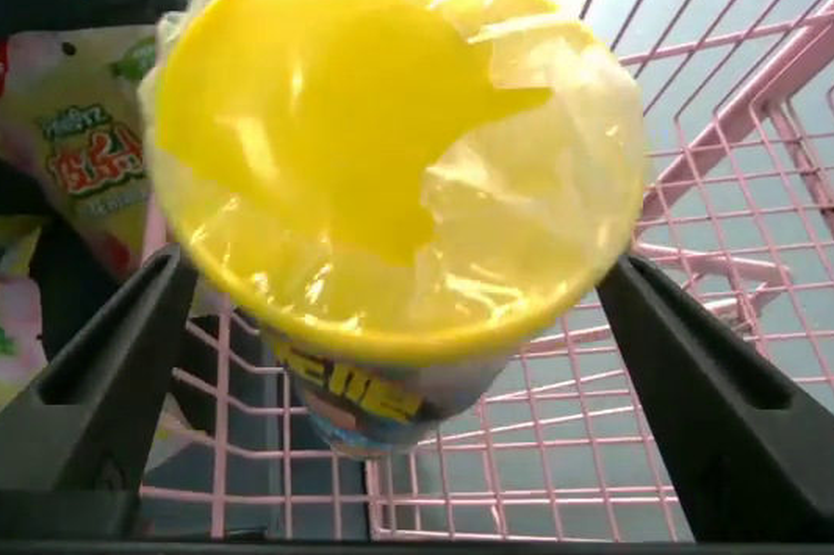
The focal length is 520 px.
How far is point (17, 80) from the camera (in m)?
0.289
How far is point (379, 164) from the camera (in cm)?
6.8
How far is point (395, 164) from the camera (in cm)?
6.8
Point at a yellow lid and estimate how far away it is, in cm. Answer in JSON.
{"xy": [398, 158], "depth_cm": 6.8}
